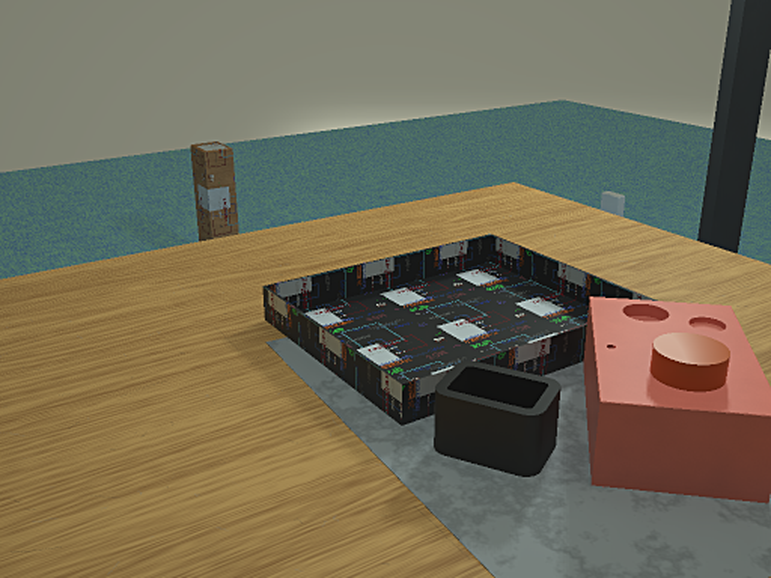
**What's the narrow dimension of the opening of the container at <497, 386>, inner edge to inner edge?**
approximately 3.9 cm

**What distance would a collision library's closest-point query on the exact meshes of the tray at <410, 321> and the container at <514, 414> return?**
approximately 1.5 cm

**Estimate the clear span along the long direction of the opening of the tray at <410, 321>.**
approximately 26.8 cm

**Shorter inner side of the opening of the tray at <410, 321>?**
approximately 22.3 cm

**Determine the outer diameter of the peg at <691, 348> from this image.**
approximately 4.8 cm

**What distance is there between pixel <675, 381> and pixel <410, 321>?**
approximately 29.4 cm

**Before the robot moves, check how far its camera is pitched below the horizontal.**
approximately 22 deg

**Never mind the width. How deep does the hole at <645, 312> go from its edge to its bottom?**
approximately 1.0 cm

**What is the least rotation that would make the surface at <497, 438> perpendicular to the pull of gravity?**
approximately 90 deg

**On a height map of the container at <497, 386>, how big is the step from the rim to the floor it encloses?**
approximately 3.9 cm

